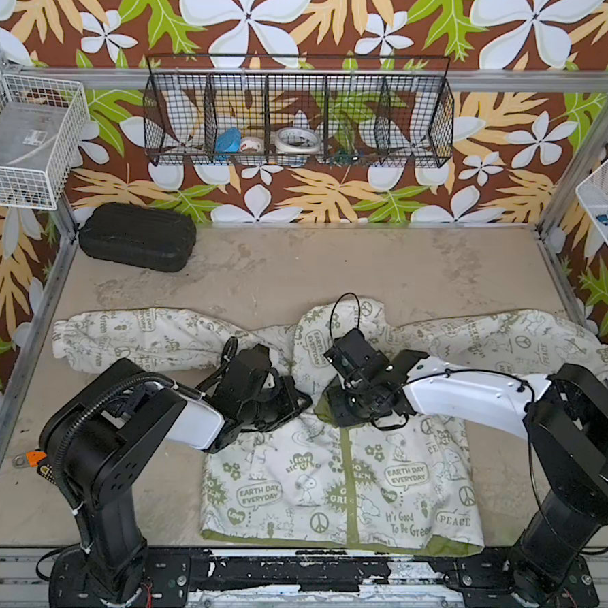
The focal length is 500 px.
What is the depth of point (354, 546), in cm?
78.4
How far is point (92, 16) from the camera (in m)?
0.878
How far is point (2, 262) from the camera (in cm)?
99.0
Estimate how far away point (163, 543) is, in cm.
79.4
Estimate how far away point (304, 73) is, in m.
0.927
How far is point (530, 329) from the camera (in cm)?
104.4
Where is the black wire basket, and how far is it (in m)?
(398, 111), 0.994 m
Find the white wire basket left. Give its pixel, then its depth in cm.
(16, 139), 88.0 cm
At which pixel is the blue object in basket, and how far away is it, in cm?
(228, 141), 94.7 cm
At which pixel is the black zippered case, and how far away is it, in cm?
(151, 237), 114.0 cm
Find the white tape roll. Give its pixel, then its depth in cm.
(287, 139), 100.1 cm
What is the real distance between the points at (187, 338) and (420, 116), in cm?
64.6
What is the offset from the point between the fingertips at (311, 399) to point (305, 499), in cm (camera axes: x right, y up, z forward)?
-1.6, -14.0, -10.7
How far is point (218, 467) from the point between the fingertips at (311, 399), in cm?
20.7
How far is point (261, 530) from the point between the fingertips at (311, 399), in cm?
23.9
